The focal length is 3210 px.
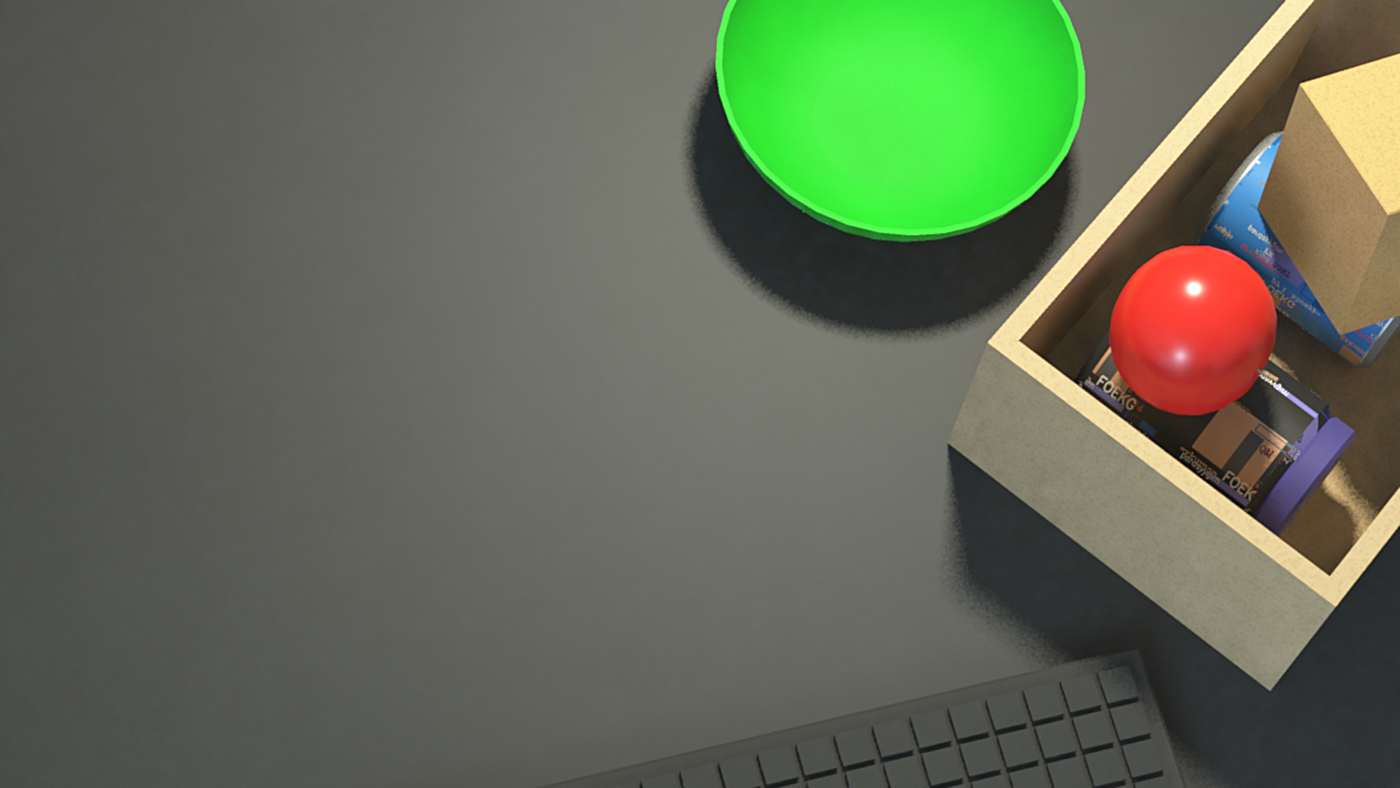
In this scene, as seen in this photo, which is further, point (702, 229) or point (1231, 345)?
point (702, 229)

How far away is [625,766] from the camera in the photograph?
1524 millimetres

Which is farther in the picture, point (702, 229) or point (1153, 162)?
point (702, 229)

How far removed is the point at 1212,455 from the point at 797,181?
26.1cm

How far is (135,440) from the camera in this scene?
61.79 inches

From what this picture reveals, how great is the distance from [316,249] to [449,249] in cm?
6.7

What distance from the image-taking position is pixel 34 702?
1512 mm

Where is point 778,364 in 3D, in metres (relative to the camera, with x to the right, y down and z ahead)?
(0.040, -0.015, 1.616)

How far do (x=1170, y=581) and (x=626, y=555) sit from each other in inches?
10.41

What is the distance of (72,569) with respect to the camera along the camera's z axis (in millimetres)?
1540

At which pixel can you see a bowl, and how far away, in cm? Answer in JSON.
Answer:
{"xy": [902, 106], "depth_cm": 167.8}

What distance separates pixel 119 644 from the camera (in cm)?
152.7

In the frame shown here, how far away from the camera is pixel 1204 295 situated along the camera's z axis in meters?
1.47

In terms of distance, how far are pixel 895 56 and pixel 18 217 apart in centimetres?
46.1

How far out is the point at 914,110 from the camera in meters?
1.68

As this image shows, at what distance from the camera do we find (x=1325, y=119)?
1.50 meters

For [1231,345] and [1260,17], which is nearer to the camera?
[1231,345]

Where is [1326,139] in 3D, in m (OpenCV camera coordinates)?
(0.295, -0.120, 1.508)
